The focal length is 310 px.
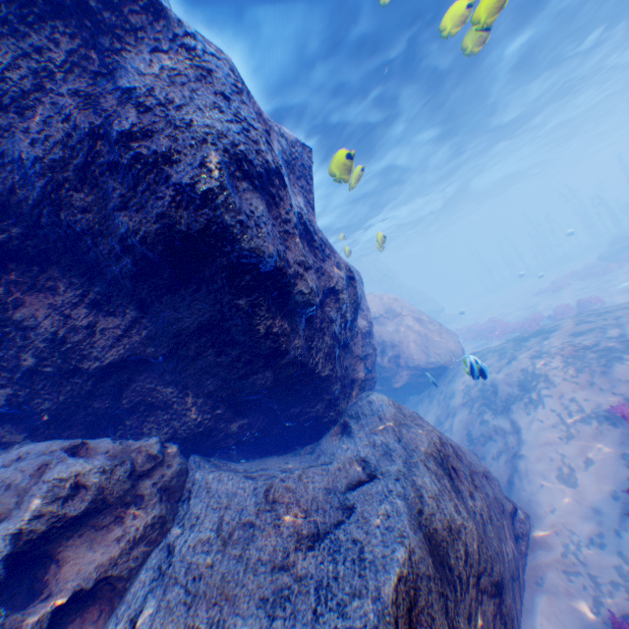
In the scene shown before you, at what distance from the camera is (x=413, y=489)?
3.41 metres

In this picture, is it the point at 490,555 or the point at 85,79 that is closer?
the point at 85,79

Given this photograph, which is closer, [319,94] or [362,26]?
[362,26]

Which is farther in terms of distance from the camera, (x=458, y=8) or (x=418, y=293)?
(x=418, y=293)

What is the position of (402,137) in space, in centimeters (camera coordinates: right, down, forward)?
(467, -941, 1669)

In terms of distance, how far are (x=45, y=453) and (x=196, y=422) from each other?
1723 mm

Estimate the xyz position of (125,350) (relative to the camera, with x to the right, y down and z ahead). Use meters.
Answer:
(-2.42, 0.46, 4.02)

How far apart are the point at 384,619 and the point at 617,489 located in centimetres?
577

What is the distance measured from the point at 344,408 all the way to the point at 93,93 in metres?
5.50

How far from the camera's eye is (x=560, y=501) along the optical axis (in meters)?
5.86

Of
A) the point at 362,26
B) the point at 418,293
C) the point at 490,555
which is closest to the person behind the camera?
the point at 490,555

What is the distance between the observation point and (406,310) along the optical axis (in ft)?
52.9

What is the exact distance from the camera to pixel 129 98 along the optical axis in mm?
3121

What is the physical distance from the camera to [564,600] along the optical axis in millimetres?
4691

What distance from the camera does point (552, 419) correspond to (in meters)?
6.96

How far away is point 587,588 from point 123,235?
7925 mm

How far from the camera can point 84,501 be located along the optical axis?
3242 mm

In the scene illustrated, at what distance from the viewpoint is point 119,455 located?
3.79 meters

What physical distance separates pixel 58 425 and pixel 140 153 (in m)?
3.57

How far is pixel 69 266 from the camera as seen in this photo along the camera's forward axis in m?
3.62

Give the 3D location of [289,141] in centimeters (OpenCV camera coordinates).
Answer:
(-43, -296, 536)

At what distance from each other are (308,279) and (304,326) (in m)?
0.75

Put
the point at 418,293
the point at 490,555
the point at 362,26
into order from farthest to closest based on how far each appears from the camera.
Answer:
the point at 418,293, the point at 362,26, the point at 490,555
